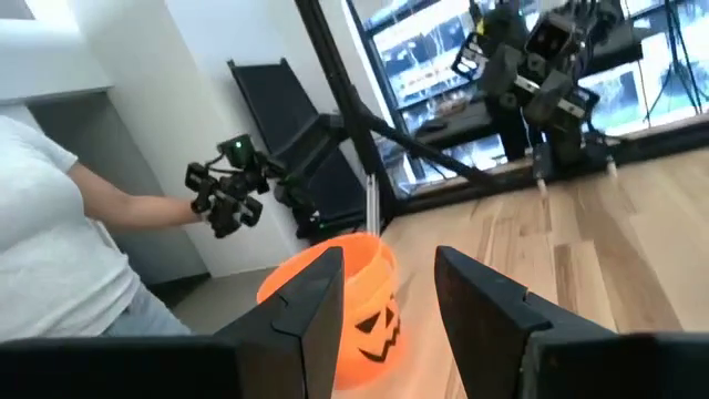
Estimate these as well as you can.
The photo places the point at 334,40 at a depth of 70 cm.
In camera coordinates, the point at 368,171 has a depth of 79 cm.
Along the camera's viewing axis, the point at 167,64 is 245 cm out.
The nearer to the camera, of the point at 676,155 and the point at 33,43, is the point at 676,155.
